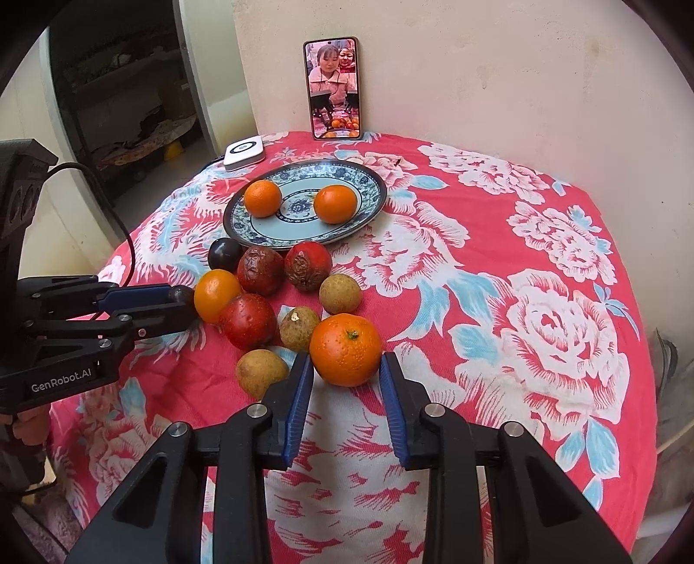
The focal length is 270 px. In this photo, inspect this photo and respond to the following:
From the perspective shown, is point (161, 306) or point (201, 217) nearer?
point (161, 306)

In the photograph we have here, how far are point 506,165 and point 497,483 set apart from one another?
0.36 meters

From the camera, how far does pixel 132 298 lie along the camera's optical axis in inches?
5.34

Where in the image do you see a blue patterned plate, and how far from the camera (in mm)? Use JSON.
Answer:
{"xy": [373, 204], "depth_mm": 217}

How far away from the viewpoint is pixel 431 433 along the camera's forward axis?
0.07 m

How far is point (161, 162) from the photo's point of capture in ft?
6.97

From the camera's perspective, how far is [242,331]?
13.5 centimetres

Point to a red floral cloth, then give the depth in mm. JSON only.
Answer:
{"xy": [542, 304], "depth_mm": 151}

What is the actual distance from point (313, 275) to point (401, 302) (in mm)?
56

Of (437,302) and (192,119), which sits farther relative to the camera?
(192,119)

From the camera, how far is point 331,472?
4.10 inches

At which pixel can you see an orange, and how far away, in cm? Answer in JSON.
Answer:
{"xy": [346, 349], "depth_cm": 11.3}

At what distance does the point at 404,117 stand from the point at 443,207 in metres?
0.19

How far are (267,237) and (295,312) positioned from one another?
0.311 ft

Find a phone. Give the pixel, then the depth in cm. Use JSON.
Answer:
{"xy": [333, 87], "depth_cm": 29.0}

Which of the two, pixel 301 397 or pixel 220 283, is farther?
pixel 220 283

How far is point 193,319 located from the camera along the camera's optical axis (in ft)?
0.50

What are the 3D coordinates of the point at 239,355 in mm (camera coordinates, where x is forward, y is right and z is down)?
(147, -64, 38)

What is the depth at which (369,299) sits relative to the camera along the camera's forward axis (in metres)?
0.17

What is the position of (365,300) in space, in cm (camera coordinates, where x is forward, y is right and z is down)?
(16.5, 1.1, 0.5)

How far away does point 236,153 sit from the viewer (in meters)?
0.32
